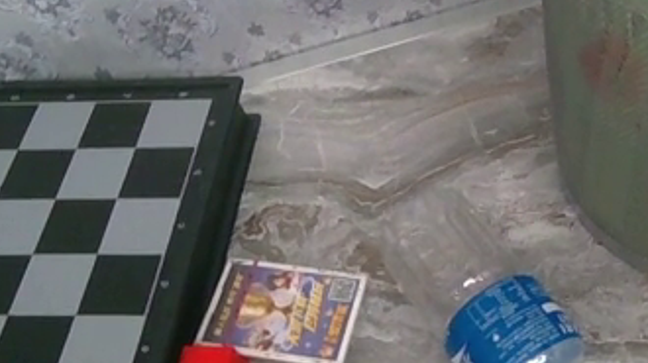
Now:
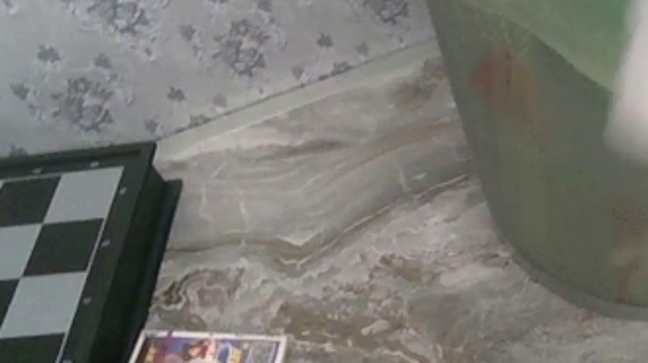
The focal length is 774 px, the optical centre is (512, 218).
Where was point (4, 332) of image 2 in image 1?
[104, 249]
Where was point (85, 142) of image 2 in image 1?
[166, 68]
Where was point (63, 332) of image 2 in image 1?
[160, 254]
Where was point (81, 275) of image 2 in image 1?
[174, 201]
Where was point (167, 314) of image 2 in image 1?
[249, 244]
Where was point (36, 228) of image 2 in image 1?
[129, 152]
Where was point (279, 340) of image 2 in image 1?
[359, 278]
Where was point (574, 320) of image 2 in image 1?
[634, 283]
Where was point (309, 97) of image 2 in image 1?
[382, 42]
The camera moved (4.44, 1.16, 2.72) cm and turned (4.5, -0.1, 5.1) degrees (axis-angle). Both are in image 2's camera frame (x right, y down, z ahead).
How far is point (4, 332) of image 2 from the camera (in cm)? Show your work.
In image 1: (104, 249)
Lens distortion: too large to triangulate
Depth by eye ≈ 42.2 cm
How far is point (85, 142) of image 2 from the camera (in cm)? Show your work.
In image 1: (166, 68)
Lens distortion: small
With the camera's turn undone = (166, 68) rotated by (-4.5, 0.1, -5.1) degrees = (162, 161)
Parallax in x = 162 − 85 = 77 px
Pixels from centre = 162 − 512 = -350 px
Depth = (focal length × move right − pixels from centre × move ahead) / parallax = (774 × 4.44 − (-350) × 2.72) / 77 = (3436.56 − (-952)) / 77 = 4388.56 / 77 = 57.0 cm
